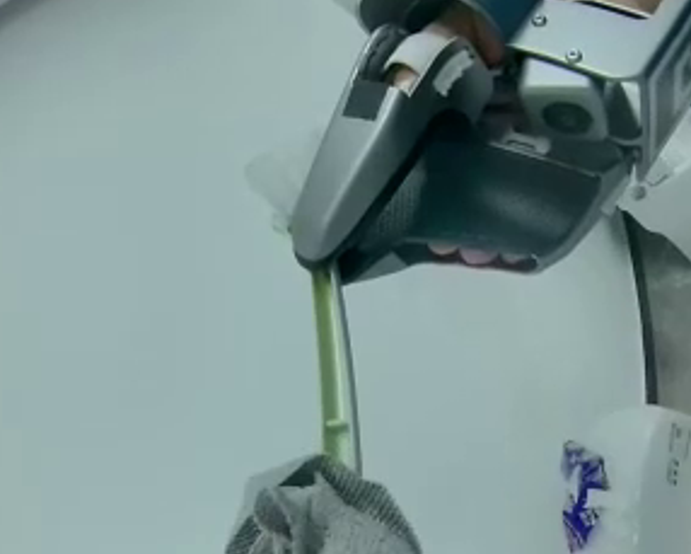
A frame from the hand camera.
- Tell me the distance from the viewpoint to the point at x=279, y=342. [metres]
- It's about 0.637 metres away.
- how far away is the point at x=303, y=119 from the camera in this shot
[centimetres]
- Maybe 95.9 centimetres.
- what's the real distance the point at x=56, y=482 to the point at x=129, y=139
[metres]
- The distance is about 0.720 metres.
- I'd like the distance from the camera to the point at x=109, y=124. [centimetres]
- I'd say 76.3 centimetres.
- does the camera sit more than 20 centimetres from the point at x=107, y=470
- Yes
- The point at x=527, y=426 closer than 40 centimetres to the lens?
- No
